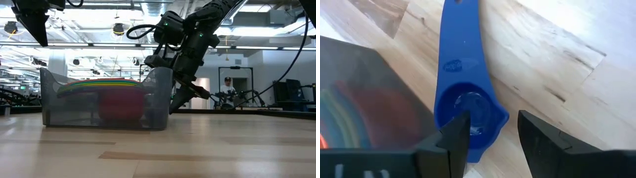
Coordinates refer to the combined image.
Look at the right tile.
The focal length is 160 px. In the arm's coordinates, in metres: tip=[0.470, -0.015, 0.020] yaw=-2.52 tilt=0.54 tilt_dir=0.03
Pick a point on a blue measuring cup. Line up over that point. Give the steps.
Blue measuring cup: pixel (463, 94)
Spot straight below the gripper: (499, 115)
Offset right in the image ≈ -0.033 m
Offset up in the image ≈ 0.014 m
Image right, in the arm's axes = (cos(yaw), sin(yaw)) = (cos(-2.52), sin(-2.52)) = (-0.813, -0.582)
Image up, in the arm's axes = (-sin(yaw), cos(yaw)) = (0.582, -0.813)
Move = offset right * image right + offset up * image up = -0.033 * (-0.813, -0.582) + 0.014 * (0.582, -0.813) = (0.035, 0.008) m
New position = tip + move = (0.470, -0.015) + (0.035, 0.008) = (0.505, -0.007) m
Length of the move = sqrt(0.035^2 + 0.008^2) = 0.036 m
Already lined up (within 0.02 m)? 0.036 >= 0.02, so no
